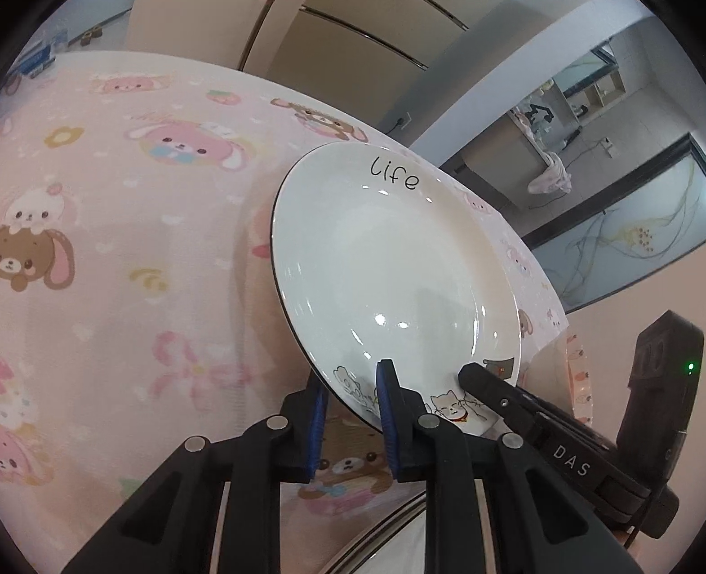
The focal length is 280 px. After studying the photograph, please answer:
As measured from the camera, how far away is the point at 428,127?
44.24 inches

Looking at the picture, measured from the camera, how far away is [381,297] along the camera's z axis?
0.535 ft

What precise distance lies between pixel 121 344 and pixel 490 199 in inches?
100.11

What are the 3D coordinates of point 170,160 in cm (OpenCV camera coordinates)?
(-10.7, -7.6, 12.5)

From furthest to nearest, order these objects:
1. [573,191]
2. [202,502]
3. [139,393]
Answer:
[573,191] → [139,393] → [202,502]

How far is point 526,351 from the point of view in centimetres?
25.9

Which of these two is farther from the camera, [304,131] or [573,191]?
[573,191]

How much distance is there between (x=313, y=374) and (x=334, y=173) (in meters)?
0.12

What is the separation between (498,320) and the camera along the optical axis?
0.20 metres

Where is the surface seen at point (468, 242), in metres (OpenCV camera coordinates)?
(0.098, -0.038, 0.218)

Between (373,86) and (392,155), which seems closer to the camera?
(392,155)

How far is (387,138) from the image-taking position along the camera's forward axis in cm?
26.9

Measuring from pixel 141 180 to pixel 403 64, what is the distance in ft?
3.39

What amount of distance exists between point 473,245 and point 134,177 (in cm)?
25.0

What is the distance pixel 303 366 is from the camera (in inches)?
4.93

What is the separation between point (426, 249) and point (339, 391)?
0.449 ft

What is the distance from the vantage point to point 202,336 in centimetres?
10.5

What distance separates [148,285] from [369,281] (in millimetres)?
119

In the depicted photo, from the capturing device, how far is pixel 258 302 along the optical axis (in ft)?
0.41

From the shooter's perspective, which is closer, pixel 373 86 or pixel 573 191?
pixel 373 86

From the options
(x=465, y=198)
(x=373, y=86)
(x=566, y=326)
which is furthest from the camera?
(x=373, y=86)

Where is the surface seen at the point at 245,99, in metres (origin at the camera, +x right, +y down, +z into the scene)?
(-0.089, -0.158, 0.179)

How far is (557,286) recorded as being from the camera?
5.262ft
